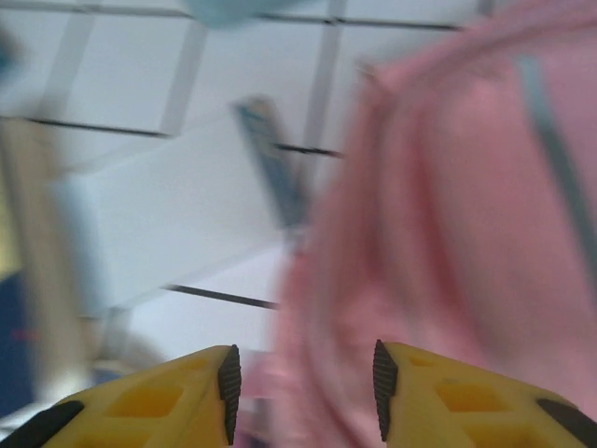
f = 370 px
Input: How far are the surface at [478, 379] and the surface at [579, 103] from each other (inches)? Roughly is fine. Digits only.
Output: 9
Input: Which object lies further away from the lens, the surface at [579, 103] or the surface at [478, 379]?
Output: surface at [579, 103]
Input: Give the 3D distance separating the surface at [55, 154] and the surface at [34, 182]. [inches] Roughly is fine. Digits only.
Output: 1
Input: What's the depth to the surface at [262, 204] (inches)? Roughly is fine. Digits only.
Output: 9
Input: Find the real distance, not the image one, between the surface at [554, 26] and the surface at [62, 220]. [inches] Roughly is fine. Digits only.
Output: 14
